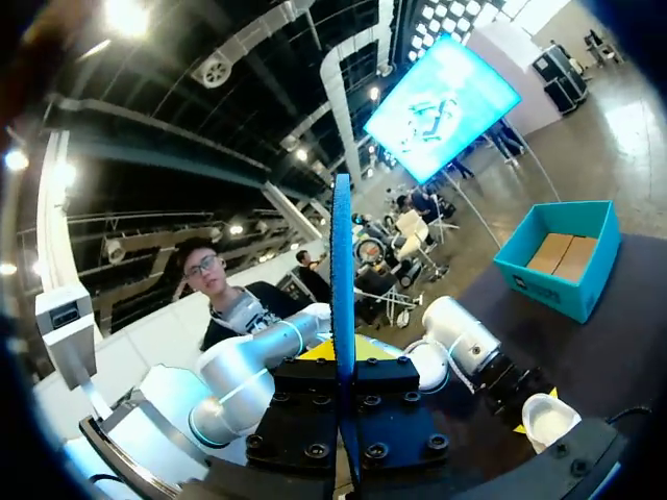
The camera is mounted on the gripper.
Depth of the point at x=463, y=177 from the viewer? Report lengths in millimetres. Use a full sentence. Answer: In camera coordinates, the point at x=463, y=177 has a depth of 5210 millimetres.
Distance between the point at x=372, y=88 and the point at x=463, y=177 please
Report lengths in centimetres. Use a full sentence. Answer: Measured in 3D, the distance from the point at x=372, y=88 to the point at x=463, y=177 is 367.4 centimetres.
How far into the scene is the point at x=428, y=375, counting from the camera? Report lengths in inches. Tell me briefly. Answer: The point at x=428, y=375 is at a depth of 15.2 inches.
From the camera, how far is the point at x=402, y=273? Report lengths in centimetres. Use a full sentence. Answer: Measured from the camera, the point at x=402, y=273 is 366.6 centimetres away.
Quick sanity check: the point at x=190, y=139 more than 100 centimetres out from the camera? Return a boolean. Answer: True
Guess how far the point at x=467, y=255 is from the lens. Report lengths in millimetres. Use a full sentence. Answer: From the lens, the point at x=467, y=255 is about 2694 millimetres away.
